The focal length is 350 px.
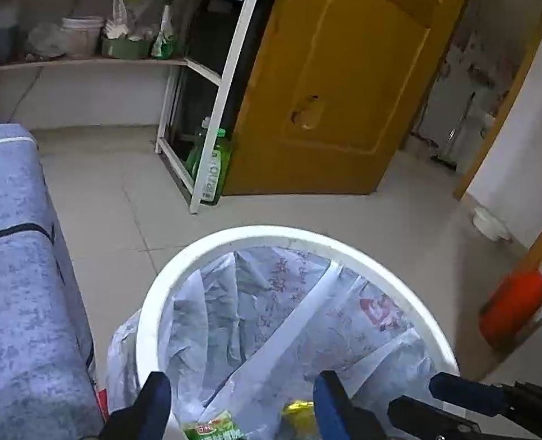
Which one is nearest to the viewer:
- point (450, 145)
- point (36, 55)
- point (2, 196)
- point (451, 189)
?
point (2, 196)

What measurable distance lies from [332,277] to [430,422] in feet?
0.575

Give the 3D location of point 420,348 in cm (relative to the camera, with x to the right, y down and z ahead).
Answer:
(13.1, 10.4, 26.1)

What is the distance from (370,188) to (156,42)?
3.545 ft

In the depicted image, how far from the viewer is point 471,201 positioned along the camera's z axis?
215.8 centimetres

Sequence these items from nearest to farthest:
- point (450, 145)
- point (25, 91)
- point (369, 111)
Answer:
point (25, 91) → point (369, 111) → point (450, 145)

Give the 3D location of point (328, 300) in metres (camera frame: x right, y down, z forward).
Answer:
(0.053, 0.072, 0.305)

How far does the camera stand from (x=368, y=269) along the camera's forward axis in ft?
0.979

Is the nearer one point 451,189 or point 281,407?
point 281,407

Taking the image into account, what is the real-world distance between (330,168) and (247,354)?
107.3 centimetres

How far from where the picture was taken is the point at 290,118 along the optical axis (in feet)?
3.483

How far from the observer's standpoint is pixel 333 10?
87.5 cm

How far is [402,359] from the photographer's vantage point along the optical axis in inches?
10.69

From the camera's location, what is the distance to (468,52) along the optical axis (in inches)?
101.41

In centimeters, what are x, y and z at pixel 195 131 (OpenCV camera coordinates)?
(-23.2, -28.6, 105.3)

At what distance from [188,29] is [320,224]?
0.798 metres

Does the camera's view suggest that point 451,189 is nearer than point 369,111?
No

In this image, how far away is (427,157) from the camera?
2.979 metres

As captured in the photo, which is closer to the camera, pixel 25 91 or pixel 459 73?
pixel 25 91

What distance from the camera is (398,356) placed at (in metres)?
0.276

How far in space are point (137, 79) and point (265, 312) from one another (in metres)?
1.061

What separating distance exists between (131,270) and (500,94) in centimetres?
374.8

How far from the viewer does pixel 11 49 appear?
0.649 m
